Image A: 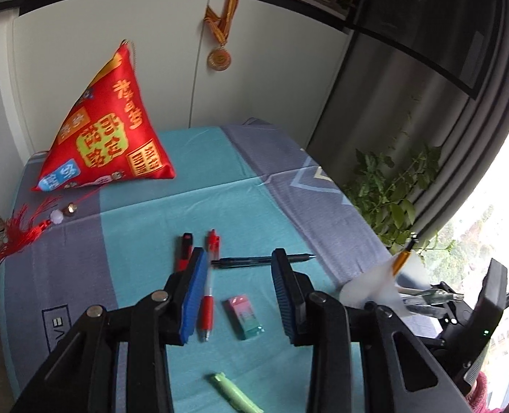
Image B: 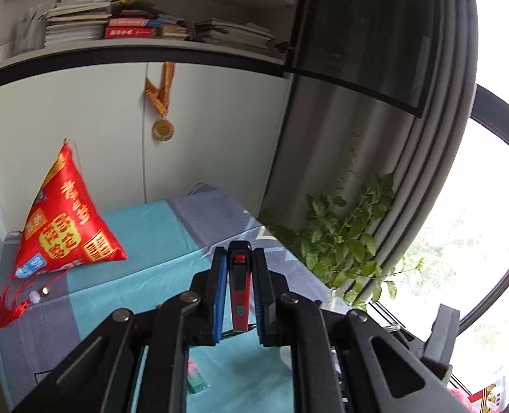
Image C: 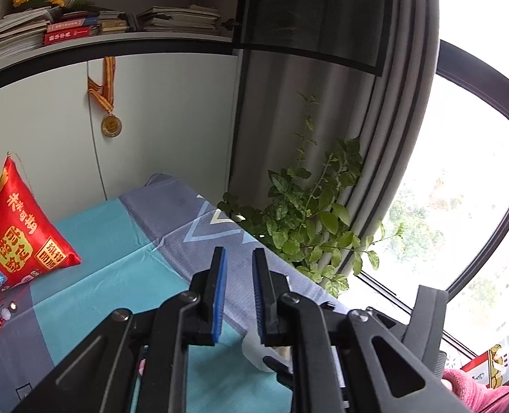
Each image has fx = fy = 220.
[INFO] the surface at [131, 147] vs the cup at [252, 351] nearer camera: cup at [252, 351]
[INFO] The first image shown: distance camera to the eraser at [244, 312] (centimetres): 21.2
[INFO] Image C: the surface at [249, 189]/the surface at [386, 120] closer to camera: surface at [386, 120]
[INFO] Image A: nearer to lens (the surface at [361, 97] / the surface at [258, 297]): surface at [258, 297]
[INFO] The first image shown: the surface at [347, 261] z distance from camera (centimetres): 30.3
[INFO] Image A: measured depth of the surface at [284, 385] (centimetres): 17.2
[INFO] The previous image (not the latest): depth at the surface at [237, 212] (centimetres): 50.6
